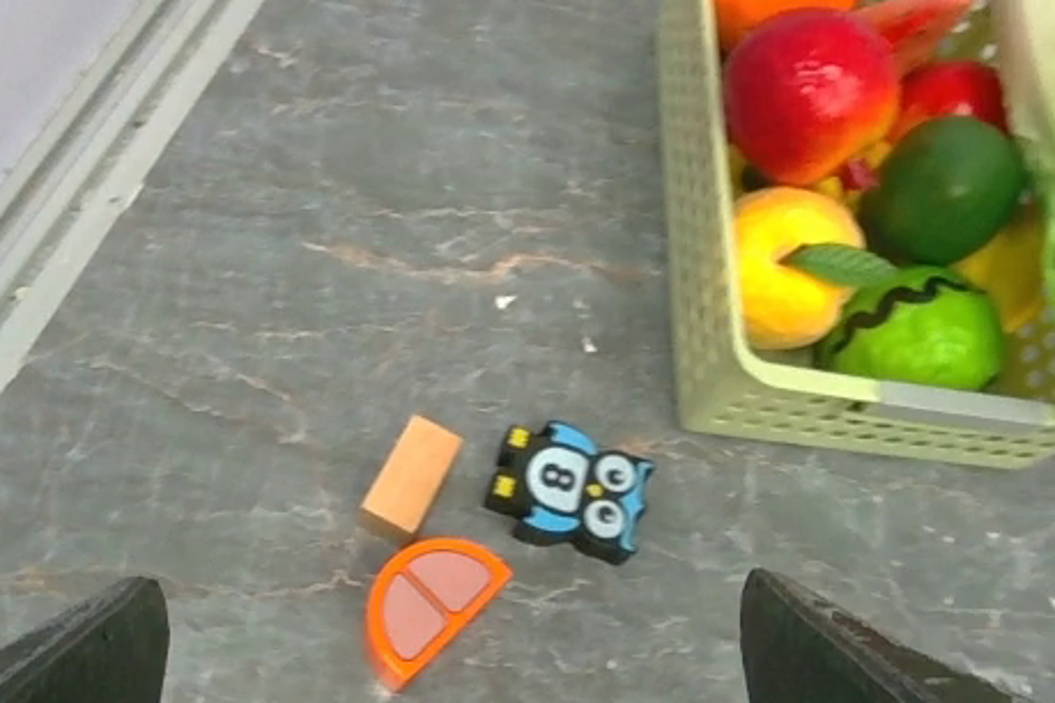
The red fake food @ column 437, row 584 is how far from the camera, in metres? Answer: 0.397m
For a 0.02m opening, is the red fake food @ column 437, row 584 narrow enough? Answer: no
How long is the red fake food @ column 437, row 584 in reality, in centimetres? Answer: 6.2cm
